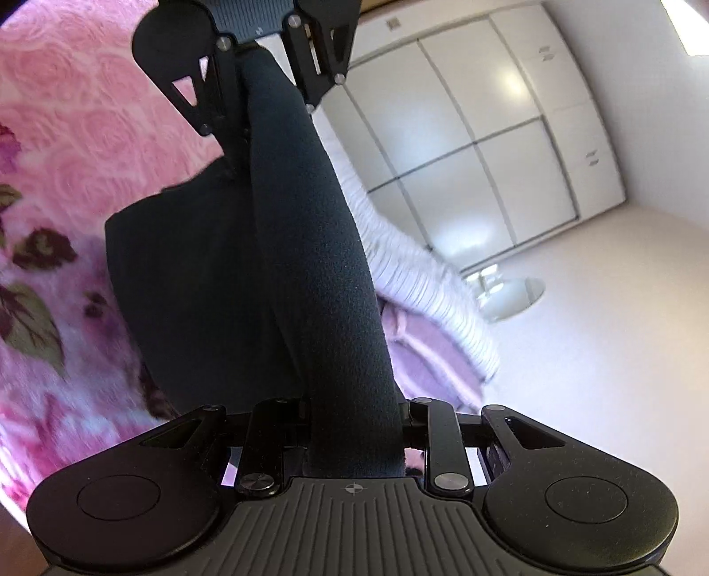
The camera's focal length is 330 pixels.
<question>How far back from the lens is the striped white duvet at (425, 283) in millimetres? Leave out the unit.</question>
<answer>936</answer>
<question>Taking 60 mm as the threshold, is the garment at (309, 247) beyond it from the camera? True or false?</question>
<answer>true</answer>
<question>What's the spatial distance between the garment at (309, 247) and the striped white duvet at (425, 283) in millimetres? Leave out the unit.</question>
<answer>864</answer>
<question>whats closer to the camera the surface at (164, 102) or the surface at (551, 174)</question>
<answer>surface at (164, 102)</answer>
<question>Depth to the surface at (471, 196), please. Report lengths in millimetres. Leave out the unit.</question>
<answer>2281</answer>
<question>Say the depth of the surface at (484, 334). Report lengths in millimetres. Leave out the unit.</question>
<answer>1000</answer>
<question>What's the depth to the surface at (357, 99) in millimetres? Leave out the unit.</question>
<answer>2022</answer>
